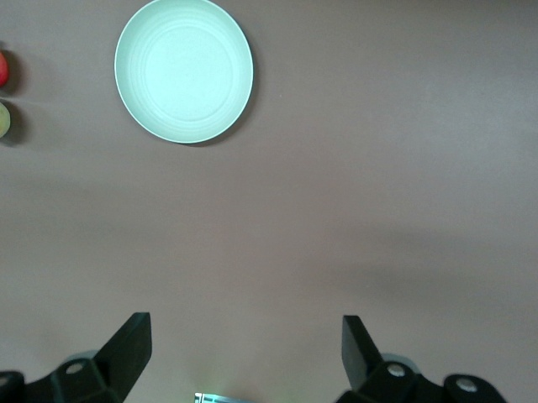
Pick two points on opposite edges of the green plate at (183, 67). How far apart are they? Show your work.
Real size ≈ 22.7 cm
Edges: (115, 71), (252, 71)
Size in the image = 252 - 115 = 137 px
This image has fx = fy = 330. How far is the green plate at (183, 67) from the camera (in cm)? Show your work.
Depth = focal length * real size / size in the image = 330 * 22.7 / 137 = 54.7 cm
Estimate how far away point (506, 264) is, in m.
0.581
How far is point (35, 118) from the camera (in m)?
0.575
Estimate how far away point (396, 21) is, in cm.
51.2
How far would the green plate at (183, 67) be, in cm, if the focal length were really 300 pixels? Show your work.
Depth = focal length * real size / size in the image = 300 * 22.7 / 137 = 49.7 cm
